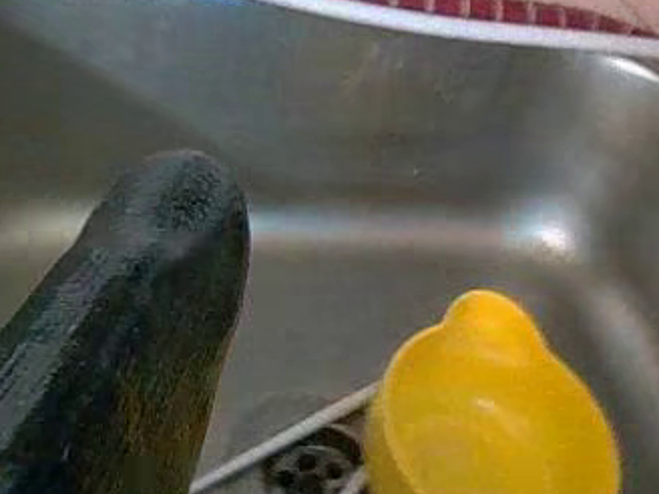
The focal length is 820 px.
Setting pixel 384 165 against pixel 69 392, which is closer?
pixel 69 392

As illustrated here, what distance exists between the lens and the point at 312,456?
1.221 ft

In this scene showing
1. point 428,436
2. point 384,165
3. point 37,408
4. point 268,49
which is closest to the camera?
point 37,408

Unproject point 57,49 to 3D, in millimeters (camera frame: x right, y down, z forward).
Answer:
(-115, -85, 358)

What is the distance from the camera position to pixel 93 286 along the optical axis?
0.244ft

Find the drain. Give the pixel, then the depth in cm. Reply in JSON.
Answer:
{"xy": [306, 472], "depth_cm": 36.7}

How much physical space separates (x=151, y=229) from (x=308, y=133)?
0.330m

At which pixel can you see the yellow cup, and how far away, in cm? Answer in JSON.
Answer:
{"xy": [491, 452], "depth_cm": 33.3}

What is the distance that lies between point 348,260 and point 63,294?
0.371 meters

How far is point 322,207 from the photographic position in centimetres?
44.0

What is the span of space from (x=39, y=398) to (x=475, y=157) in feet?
1.278

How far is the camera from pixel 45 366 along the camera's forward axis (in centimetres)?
6.6

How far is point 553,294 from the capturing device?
1.477ft

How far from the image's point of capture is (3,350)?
2.70 inches

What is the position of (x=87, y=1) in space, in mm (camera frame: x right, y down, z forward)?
(-101, -104, 349)

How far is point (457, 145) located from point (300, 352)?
136 millimetres

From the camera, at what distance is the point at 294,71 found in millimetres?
385

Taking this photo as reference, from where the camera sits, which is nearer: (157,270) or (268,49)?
(157,270)

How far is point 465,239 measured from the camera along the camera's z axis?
45.9 cm
